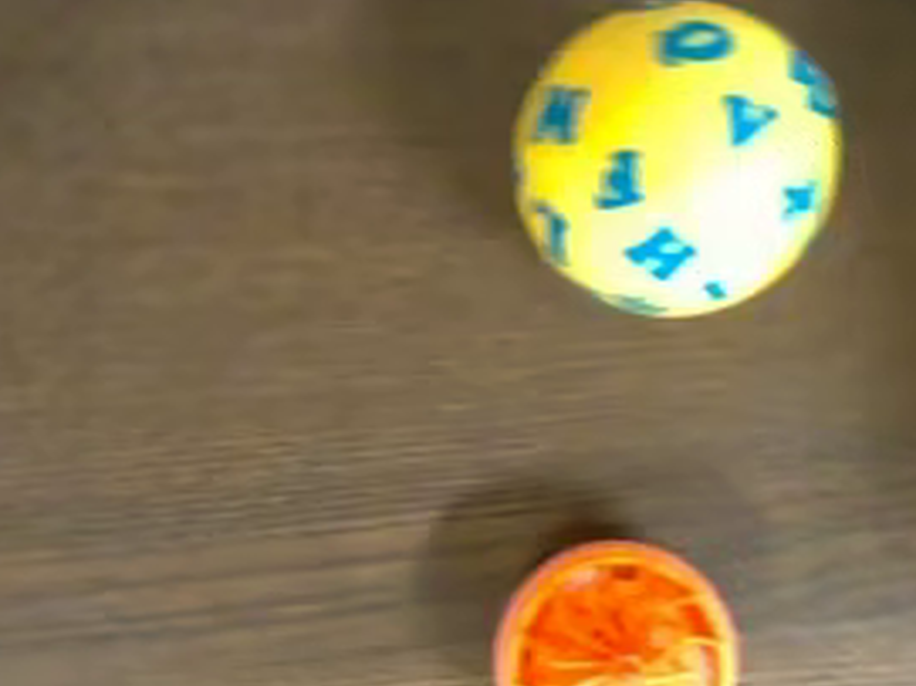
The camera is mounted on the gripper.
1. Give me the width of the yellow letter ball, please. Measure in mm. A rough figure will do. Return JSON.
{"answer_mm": 63}
